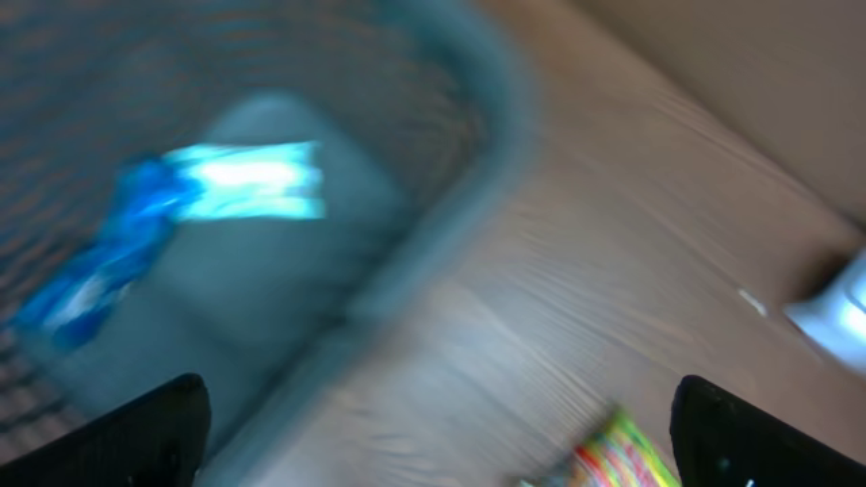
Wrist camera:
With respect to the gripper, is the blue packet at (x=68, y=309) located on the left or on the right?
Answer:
Left
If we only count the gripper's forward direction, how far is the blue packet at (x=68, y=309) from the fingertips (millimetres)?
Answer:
Approx. 256 mm
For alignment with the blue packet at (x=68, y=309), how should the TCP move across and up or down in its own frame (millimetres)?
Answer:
332 mm left and 153 mm down
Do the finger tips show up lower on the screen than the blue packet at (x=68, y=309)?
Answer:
Yes
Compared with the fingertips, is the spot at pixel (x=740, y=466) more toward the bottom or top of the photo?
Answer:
Bottom
